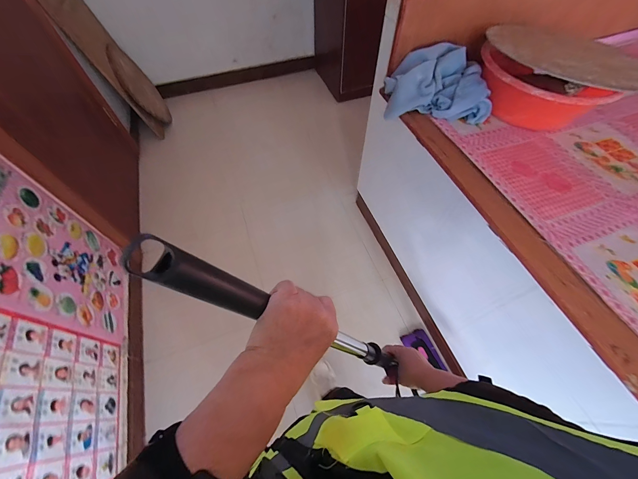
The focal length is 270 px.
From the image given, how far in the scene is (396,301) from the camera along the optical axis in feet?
4.659

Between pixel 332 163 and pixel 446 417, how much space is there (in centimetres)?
202.4

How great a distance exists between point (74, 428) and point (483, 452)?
1.163 m

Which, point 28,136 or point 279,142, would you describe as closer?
point 28,136

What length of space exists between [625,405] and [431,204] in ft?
2.117

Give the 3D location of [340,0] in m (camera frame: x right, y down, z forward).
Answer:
(0.155, -1.723, 1.959)

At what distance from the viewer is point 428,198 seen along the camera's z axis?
95.6cm

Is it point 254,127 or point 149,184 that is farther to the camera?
point 254,127

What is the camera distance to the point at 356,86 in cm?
232.3

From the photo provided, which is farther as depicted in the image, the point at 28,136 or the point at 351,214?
the point at 351,214

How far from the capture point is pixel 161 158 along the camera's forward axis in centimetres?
217.2

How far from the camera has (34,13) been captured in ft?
4.324

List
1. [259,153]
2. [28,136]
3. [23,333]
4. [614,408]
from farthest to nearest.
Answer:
1. [259,153]
2. [28,136]
3. [23,333]
4. [614,408]

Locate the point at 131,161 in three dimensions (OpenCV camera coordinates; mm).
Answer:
(-1365, -566, 1980)

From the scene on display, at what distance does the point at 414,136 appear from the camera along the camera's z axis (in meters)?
0.931

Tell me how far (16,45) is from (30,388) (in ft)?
4.859

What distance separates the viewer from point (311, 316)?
0.255m

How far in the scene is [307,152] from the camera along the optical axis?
2.341 metres

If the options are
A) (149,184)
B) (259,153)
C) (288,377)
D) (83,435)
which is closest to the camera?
(288,377)

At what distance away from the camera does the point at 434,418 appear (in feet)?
0.966

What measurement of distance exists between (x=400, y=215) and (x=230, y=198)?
160.8 centimetres

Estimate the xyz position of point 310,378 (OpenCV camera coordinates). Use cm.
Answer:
(-3.5, 58.6, 114.7)

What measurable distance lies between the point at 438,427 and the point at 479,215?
0.621 m
